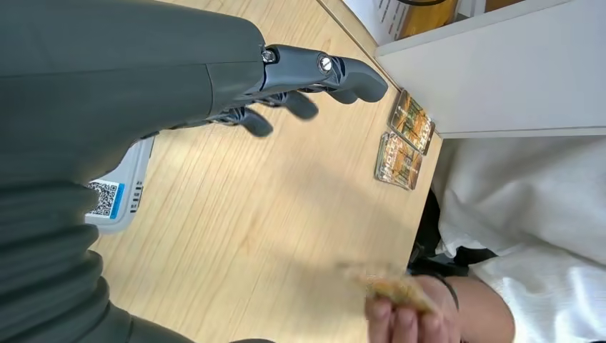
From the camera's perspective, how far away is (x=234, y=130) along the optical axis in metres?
0.282

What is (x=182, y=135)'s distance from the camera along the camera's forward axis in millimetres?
249
